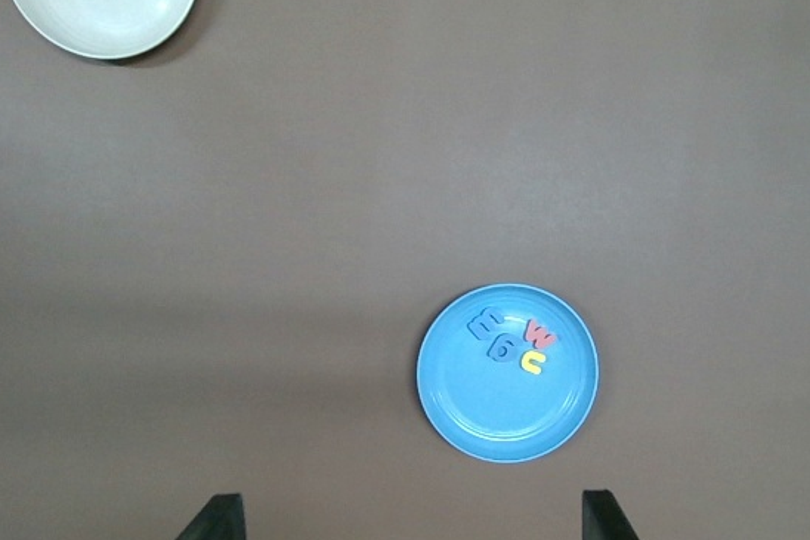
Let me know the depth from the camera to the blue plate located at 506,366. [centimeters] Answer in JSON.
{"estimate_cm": 63.9}
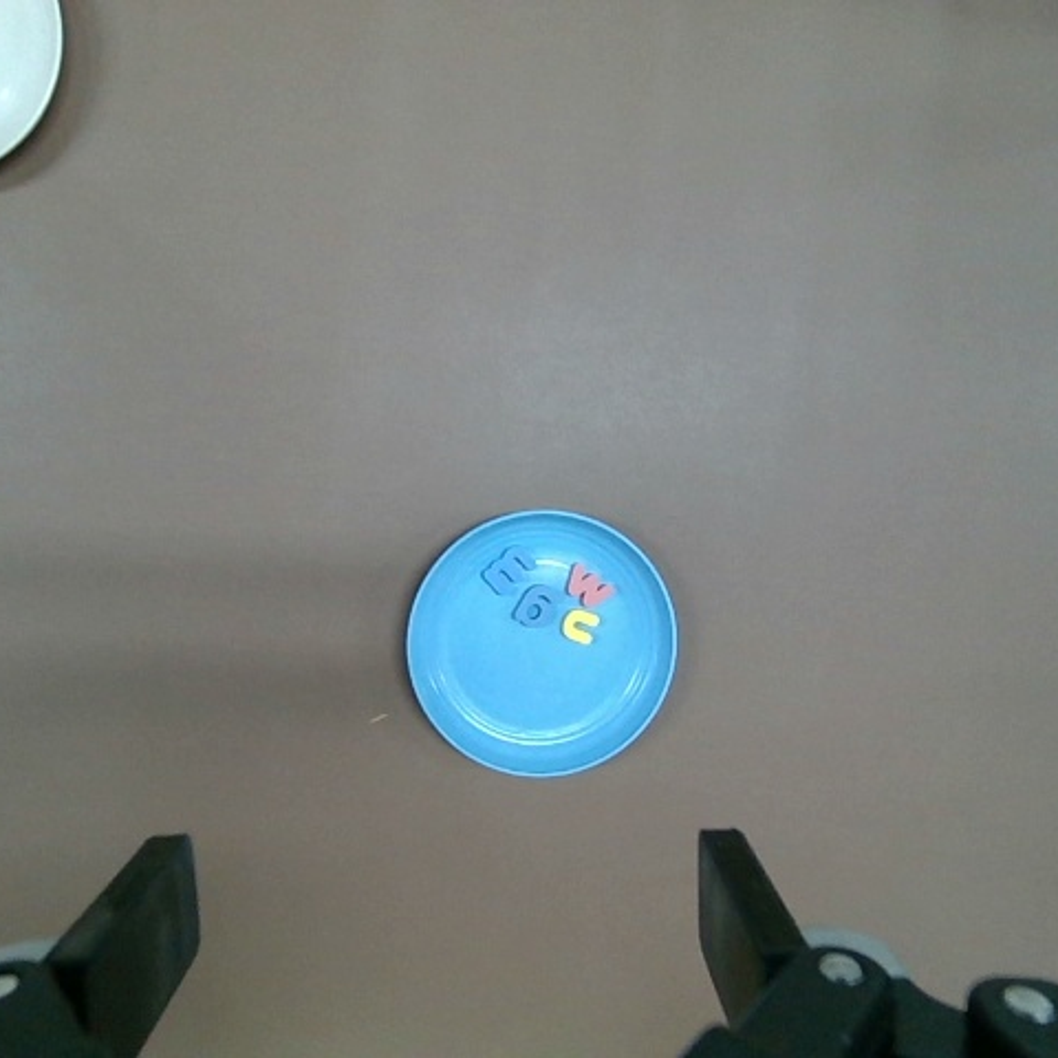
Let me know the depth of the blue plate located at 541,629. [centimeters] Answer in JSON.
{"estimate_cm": 63.9}
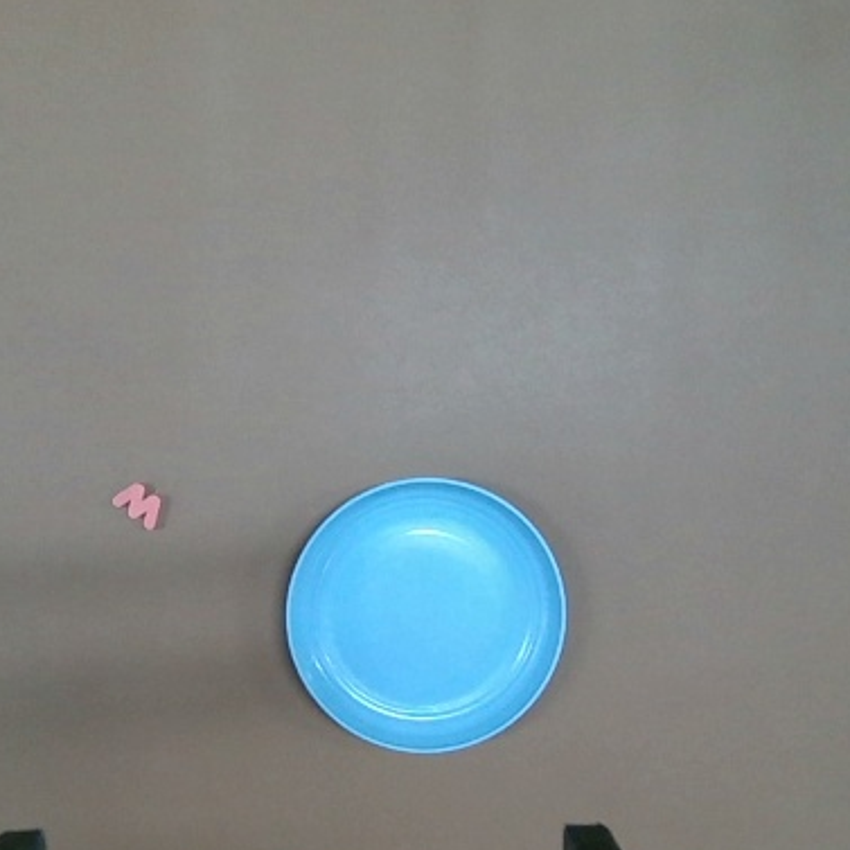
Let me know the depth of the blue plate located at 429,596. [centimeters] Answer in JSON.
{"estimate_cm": 63.3}
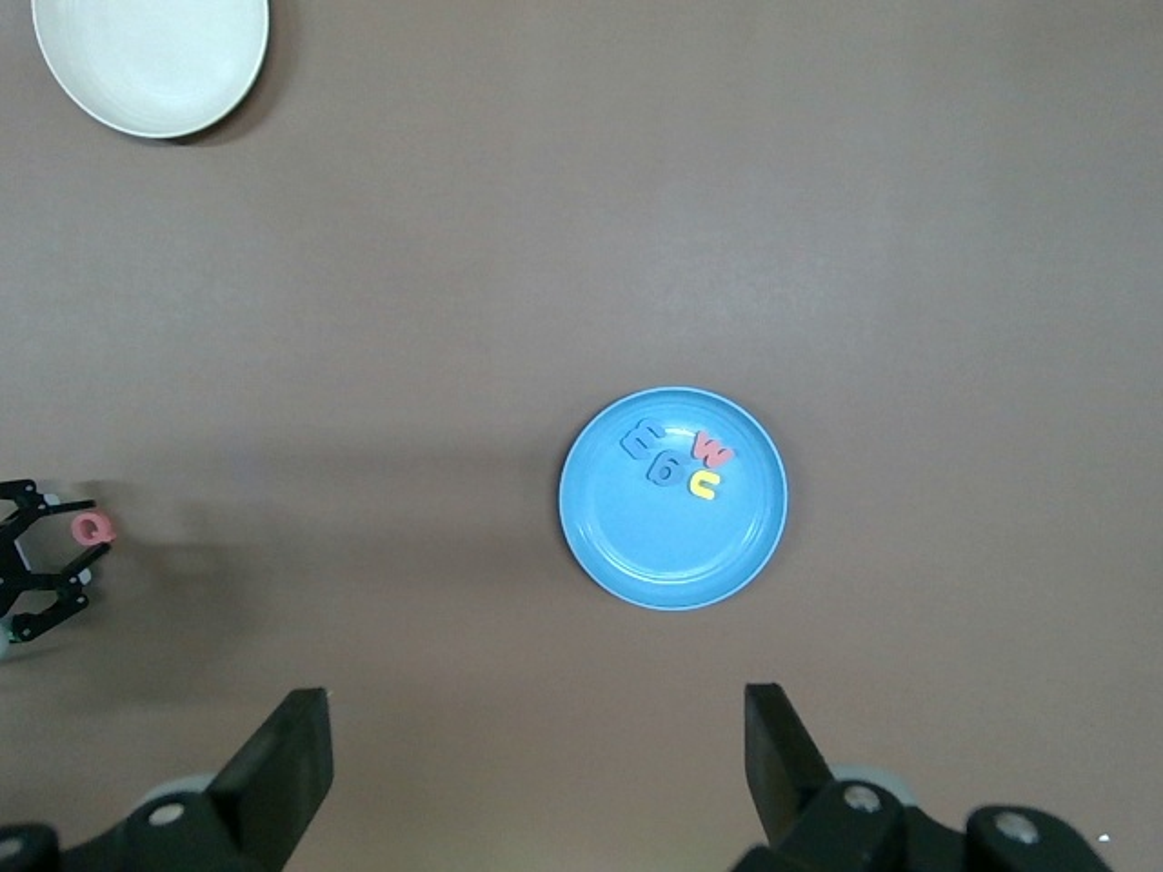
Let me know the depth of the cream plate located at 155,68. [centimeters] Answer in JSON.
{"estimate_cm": 60.6}
